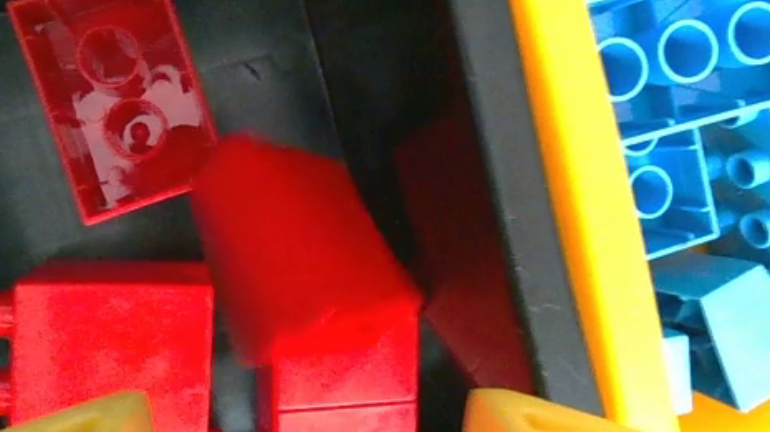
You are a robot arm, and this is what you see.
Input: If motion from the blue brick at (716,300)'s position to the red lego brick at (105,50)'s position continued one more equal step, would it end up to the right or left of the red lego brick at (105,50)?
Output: left
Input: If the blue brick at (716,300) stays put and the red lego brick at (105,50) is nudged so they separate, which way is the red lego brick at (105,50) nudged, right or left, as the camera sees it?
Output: left
